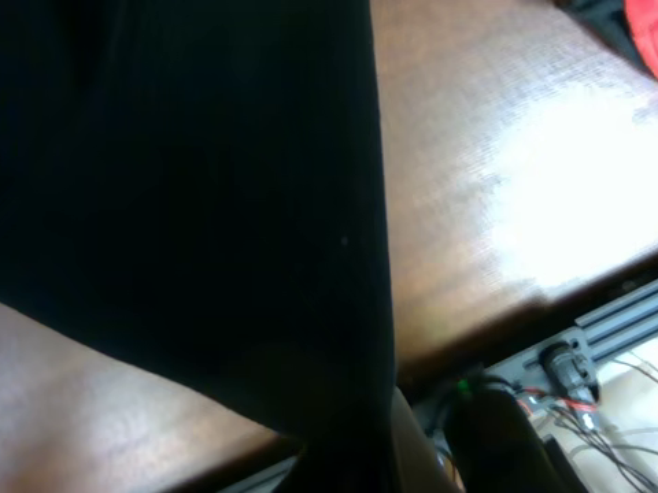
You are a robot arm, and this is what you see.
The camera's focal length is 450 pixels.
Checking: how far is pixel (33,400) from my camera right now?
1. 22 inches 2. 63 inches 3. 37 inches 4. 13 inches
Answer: 4. 13 inches
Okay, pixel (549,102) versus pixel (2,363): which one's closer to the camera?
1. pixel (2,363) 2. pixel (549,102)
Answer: 2. pixel (549,102)
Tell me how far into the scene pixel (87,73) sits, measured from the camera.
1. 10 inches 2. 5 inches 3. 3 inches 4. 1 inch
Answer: 1. 10 inches
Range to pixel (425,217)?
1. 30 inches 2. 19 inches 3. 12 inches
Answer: 3. 12 inches
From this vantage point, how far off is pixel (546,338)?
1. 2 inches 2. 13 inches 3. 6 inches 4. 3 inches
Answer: 2. 13 inches
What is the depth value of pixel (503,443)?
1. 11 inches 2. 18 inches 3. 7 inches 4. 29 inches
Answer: 1. 11 inches
